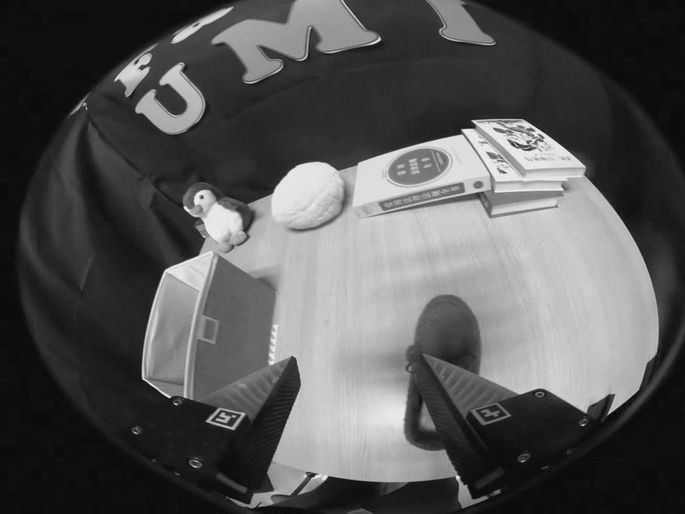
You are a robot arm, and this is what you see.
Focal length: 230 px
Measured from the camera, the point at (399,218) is 44.3 centimeters away.
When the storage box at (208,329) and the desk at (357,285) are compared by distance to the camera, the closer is the storage box.
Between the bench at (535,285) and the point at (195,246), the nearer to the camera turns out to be the bench at (535,285).
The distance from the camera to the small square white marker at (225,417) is 6.1 centimeters.
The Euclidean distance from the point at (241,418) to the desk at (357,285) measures 34.6 centimeters.
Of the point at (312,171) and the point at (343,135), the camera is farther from the point at (343,135).
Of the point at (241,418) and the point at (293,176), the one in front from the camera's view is the point at (241,418).
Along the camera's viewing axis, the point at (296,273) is 48.0 centimeters out.
